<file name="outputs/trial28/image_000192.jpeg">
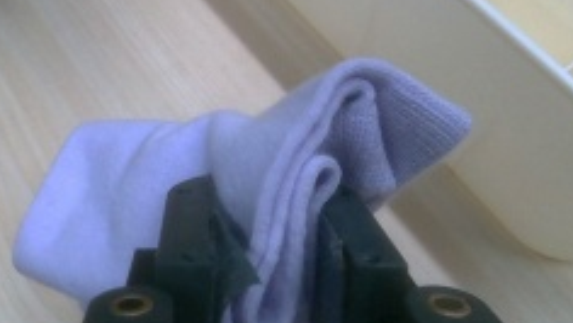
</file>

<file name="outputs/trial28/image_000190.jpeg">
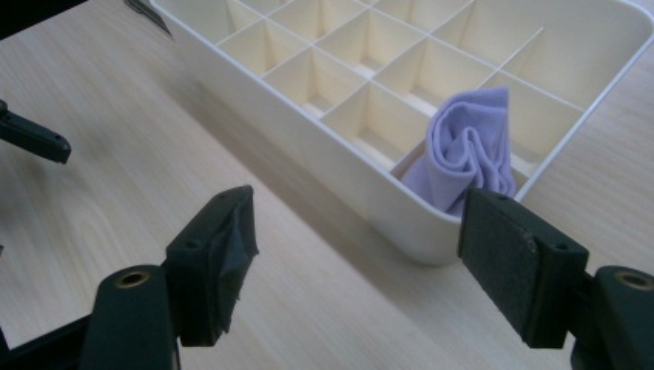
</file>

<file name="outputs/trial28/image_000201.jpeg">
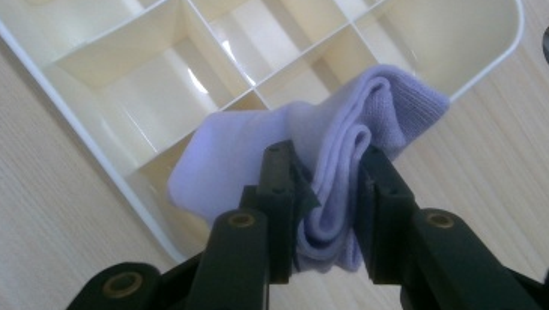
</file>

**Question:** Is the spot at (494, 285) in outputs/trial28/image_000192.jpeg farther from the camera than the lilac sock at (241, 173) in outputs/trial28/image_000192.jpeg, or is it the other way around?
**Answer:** The more distant is the spot at (494, 285) in outputs/trial28/image_000192.jpeg.

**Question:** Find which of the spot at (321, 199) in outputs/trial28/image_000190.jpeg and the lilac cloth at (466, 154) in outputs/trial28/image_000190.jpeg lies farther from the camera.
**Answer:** My answer is the spot at (321, 199) in outputs/trial28/image_000190.jpeg.

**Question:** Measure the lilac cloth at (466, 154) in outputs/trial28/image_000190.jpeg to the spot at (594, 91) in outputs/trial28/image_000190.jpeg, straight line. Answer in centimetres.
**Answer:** About 15.5 cm.

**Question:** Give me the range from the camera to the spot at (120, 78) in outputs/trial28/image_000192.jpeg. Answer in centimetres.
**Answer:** 22.3 cm from the camera.

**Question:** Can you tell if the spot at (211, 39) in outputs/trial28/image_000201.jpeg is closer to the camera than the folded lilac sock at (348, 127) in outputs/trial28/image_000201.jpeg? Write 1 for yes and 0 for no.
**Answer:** 0

